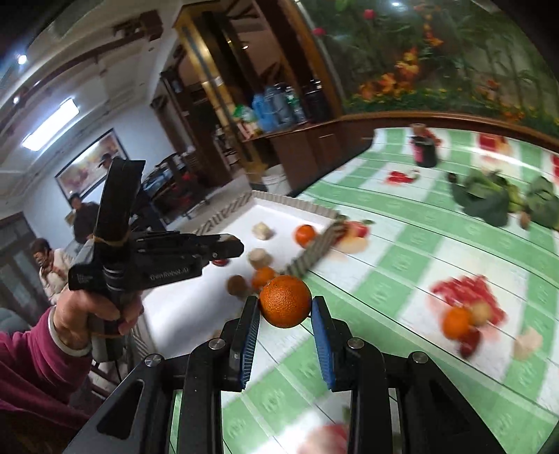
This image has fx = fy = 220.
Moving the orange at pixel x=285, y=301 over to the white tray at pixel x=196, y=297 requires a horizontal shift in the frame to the left.
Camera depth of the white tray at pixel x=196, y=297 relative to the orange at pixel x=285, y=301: farther.
